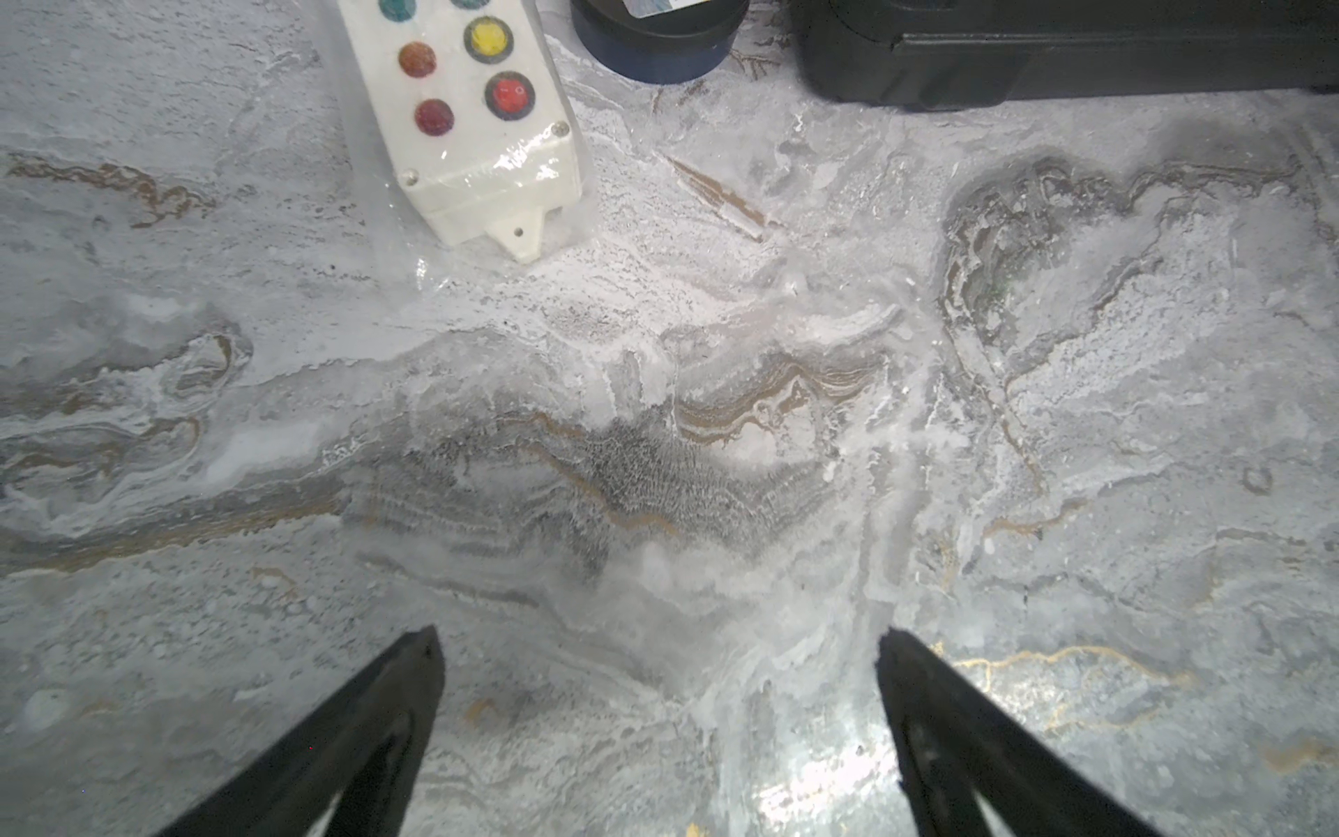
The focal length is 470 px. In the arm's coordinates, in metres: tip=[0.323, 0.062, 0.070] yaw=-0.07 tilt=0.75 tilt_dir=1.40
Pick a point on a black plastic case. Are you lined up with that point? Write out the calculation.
Black plastic case: pixel (913, 54)
Where the gripper would land if lowered vertically: (642, 615)
Gap right in the picture ≈ 0.099 m
Gap up in the picture ≈ 0.185 m
Picture right, in the arm's axes = (cos(yaw), sin(yaw)) = (cos(-0.07), sin(-0.07)) = (0.998, -0.070)
Picture up, in the arm's axes = (-sin(yaw), cos(yaw)) = (0.070, 0.998)
Move = gap right · picture right + gap up · picture up = 0.099 · (0.998, -0.070) + 0.185 · (0.070, 0.998) = (0.112, 0.178) m
Goal = tip + move = (0.323, 0.062) + (0.112, 0.178) = (0.435, 0.240) m
Distance to move = √(0.112² + 0.178²) = 0.210 m
Lined up (within 0.02 m)? 0.210 ≥ 0.02, so no
